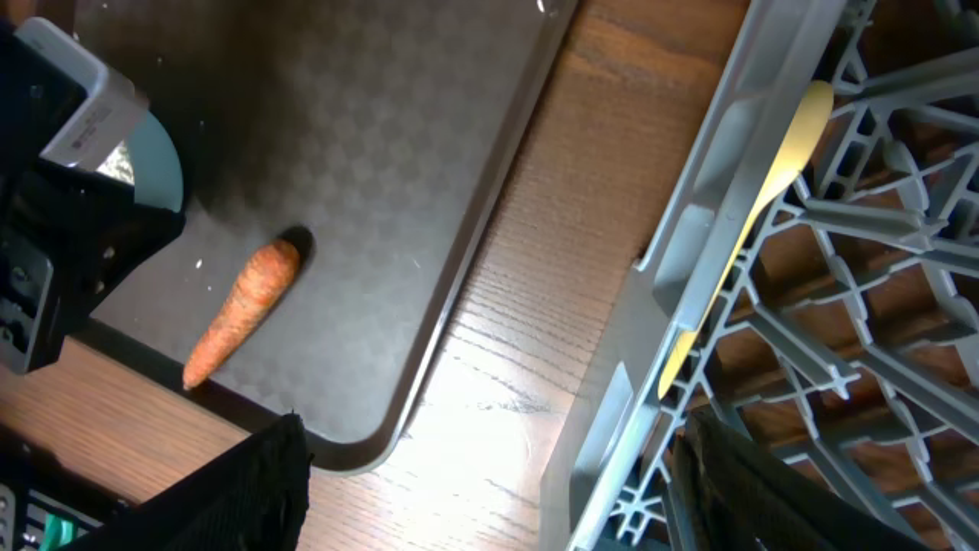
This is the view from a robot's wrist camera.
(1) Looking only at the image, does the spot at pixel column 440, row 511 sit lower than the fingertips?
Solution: Yes.
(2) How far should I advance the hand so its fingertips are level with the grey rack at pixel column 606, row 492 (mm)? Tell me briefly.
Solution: Looks like 60 mm.
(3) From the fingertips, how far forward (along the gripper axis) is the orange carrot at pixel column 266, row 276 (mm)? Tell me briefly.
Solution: 179 mm more.
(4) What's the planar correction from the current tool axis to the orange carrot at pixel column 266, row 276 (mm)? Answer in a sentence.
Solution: Move the gripper 123 mm to the left and 45 mm down.
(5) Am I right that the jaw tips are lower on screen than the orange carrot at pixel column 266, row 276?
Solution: Yes.
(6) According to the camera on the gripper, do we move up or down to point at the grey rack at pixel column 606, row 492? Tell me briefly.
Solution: Looks like down.
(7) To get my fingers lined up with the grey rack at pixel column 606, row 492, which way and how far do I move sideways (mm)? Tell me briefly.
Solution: 44 mm to the right, approximately.
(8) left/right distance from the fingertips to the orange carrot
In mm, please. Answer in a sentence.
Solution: I'd say 123 mm to the left.
